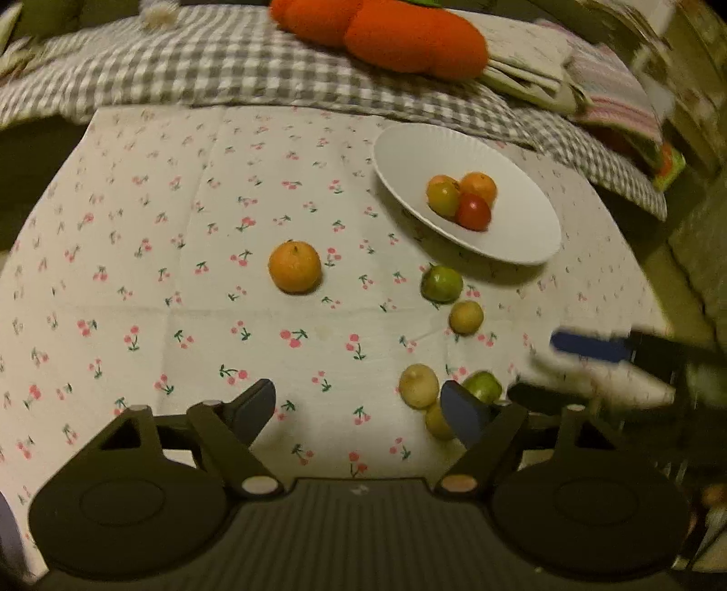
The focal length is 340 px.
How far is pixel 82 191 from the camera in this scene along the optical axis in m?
0.234

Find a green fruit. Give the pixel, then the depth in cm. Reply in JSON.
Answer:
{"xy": [441, 283], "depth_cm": 24.9}

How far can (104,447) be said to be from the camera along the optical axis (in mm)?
63

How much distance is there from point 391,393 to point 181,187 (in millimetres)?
251

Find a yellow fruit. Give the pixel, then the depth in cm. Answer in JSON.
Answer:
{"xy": [465, 317], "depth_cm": 24.0}

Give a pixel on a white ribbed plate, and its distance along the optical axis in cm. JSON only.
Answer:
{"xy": [523, 236], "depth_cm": 31.3}

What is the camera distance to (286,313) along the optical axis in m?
0.228

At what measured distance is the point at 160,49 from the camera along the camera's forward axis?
299 millimetres

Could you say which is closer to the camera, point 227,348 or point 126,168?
point 227,348

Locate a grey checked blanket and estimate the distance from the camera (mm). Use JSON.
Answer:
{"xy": [204, 63], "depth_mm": 317}

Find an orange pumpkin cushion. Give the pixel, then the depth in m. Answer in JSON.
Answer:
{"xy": [390, 33], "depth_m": 0.330}

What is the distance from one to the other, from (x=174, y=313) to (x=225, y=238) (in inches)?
2.98

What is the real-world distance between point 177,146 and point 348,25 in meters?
0.269

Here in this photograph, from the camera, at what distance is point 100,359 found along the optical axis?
172 millimetres

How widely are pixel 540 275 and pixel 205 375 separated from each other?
0.321 meters

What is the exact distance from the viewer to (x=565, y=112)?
1.814 feet

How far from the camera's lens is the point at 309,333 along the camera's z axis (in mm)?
224

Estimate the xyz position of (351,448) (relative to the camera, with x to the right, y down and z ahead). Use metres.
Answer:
(-0.005, 0.085, 0.189)

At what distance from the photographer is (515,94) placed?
56.2 centimetres

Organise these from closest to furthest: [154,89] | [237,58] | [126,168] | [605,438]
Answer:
[605,438] < [126,168] < [154,89] < [237,58]

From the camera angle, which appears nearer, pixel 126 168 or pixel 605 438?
pixel 605 438

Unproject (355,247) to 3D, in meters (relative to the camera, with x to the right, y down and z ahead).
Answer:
(-0.003, -0.047, 0.272)
